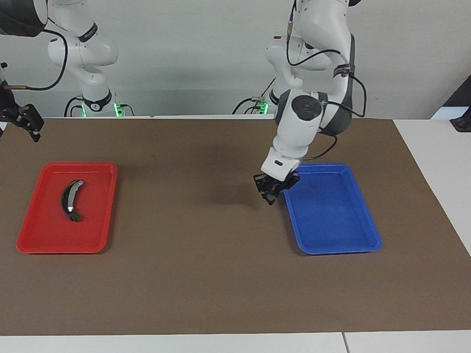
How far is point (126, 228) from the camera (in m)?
0.954
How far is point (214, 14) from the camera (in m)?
1.517
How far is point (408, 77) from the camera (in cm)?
189.4
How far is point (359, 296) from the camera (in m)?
0.849
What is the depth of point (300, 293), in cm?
85.2
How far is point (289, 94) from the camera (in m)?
0.751
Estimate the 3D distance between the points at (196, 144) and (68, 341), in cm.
75.1
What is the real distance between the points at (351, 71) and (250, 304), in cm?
65.6
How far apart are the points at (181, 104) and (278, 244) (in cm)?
130.0
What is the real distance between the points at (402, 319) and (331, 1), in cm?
84.6
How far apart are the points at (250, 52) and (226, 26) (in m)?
0.216
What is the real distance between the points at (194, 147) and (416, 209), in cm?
79.7
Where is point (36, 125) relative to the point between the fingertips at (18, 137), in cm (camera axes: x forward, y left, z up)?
-6.0, -7.3, 1.7
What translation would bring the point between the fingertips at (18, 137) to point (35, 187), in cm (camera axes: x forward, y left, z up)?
29.4, 11.2, -13.0
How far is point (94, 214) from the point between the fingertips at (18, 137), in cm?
35.3
